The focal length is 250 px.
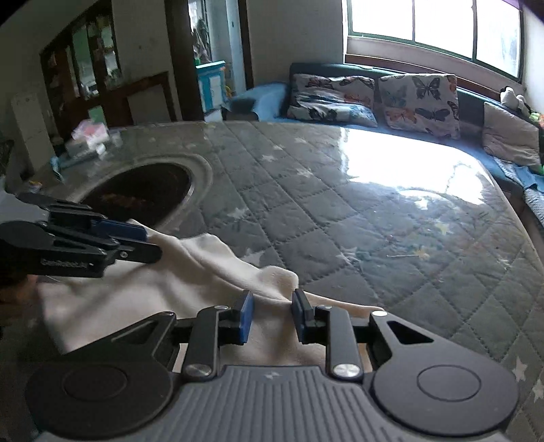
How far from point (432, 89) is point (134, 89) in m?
2.694

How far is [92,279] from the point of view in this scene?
189mm

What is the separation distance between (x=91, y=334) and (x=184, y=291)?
0.272 feet

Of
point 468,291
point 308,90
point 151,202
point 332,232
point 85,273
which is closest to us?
point 85,273

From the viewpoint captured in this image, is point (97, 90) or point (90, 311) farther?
point (97, 90)

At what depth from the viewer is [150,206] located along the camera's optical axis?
313 millimetres

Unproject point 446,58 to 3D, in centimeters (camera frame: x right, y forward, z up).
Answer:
(168.4, 151.5, 172.2)

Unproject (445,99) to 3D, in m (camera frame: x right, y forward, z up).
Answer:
(1.215, 1.258, 0.967)

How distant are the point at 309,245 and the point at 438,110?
179.8 centimetres

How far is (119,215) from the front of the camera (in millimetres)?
304

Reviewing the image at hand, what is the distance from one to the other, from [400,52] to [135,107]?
111.80 inches

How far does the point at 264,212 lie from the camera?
0.915 feet

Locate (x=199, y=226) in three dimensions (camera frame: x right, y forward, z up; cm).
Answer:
(-8.1, 26.9, 1.1)

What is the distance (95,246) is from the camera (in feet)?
0.492

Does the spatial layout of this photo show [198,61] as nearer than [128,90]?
No

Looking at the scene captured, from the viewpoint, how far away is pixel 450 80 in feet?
3.860

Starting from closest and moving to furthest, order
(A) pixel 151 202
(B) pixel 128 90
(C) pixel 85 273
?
(C) pixel 85 273
(A) pixel 151 202
(B) pixel 128 90

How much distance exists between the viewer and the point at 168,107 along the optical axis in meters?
2.239

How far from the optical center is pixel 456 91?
119.9cm

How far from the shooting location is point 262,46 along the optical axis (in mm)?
1642

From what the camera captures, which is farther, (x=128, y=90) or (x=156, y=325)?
(x=128, y=90)

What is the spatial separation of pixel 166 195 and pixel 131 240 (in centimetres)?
16.1

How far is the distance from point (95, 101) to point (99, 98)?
134mm
